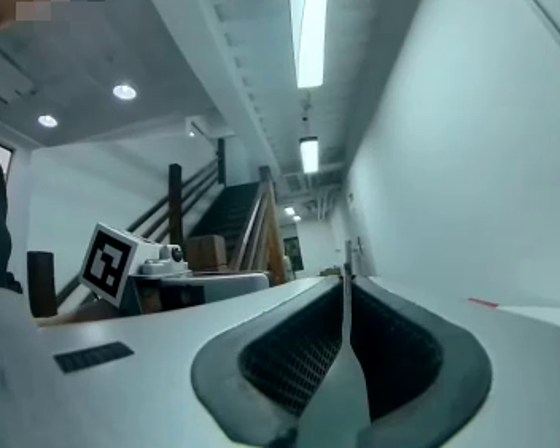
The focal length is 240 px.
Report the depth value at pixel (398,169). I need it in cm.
About 162.2 cm from the camera.
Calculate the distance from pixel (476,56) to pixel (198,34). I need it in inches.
About 57.1 in.
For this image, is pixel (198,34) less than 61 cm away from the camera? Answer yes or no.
No
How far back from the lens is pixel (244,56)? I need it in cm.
Approximately 159.7 cm.
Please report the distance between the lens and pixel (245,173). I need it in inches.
About 217.1 in from the camera.
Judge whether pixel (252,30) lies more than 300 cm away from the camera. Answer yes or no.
No
